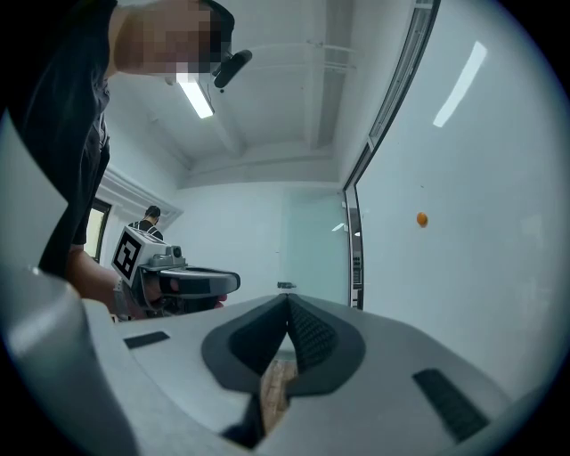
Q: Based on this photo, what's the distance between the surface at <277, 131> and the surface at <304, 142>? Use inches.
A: About 22.0 in apart.
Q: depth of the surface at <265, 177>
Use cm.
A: Roughly 221.9 cm from the viewpoint.
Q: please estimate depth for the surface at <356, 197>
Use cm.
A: Roughly 69.5 cm from the viewpoint.
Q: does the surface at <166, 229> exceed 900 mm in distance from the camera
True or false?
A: True.
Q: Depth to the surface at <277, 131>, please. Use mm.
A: Estimated at 2122 mm.
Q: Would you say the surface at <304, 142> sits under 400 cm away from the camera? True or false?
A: True.
